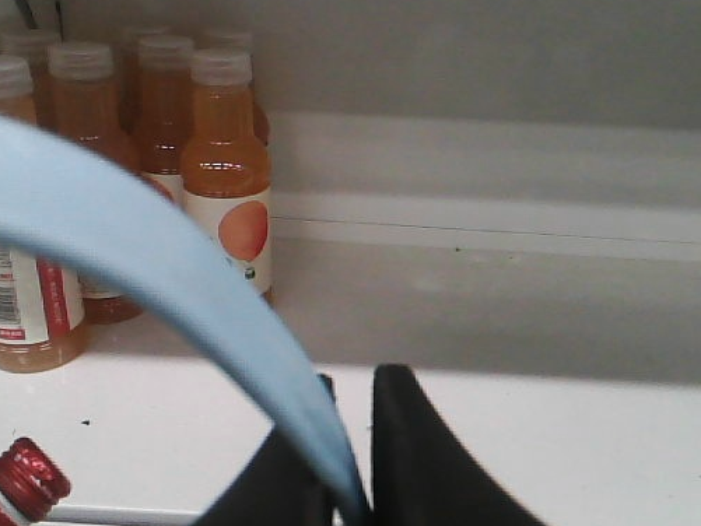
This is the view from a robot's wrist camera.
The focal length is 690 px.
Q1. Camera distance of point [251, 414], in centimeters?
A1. 43.4 cm from the camera.

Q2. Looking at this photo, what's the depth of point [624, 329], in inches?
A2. It's roughly 21.4 in from the lens.

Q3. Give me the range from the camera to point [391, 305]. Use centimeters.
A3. It's about 54.6 cm away.

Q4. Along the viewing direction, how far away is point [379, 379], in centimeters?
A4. 11.8 cm, roughly.

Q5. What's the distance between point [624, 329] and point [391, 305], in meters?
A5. Best guess: 0.184 m.

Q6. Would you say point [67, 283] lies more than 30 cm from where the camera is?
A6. Yes.

